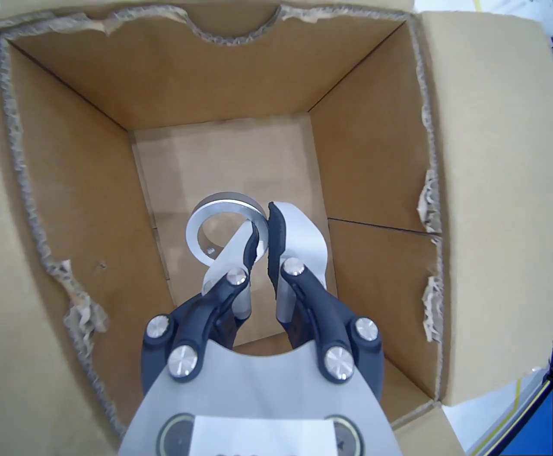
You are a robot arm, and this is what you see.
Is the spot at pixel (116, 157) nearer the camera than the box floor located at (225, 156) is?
yes

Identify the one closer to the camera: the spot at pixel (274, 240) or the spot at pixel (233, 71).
Looks like the spot at pixel (274, 240).

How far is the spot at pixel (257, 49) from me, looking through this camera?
Roughly 0.131 m from the viewpoint.

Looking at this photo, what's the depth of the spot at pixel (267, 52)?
The camera is 0.135 m from the spot at pixel (267, 52).

